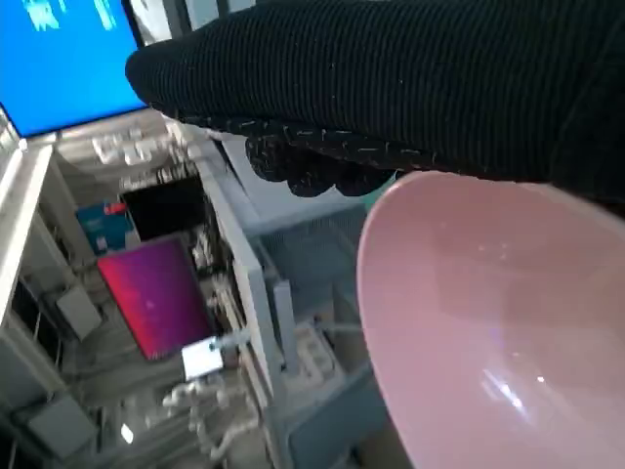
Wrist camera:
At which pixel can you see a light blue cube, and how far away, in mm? This photo doesn't show any light blue cube.
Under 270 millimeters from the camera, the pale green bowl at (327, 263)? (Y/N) No pale green bowl in view, so I can't say.
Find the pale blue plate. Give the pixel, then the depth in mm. There isn't a pale blue plate in this view.
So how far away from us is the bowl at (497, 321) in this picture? The distance between the lens and the bowl at (497, 321) is 192 millimeters.
